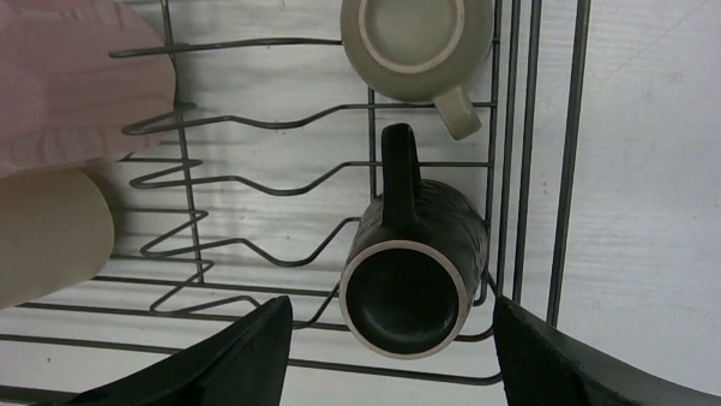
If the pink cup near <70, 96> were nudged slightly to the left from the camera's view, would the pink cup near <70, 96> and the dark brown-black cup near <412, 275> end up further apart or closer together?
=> further apart
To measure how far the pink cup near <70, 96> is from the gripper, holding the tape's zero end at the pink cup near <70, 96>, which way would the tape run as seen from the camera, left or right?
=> right
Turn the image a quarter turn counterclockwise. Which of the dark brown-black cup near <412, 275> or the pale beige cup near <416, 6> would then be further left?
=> the pale beige cup
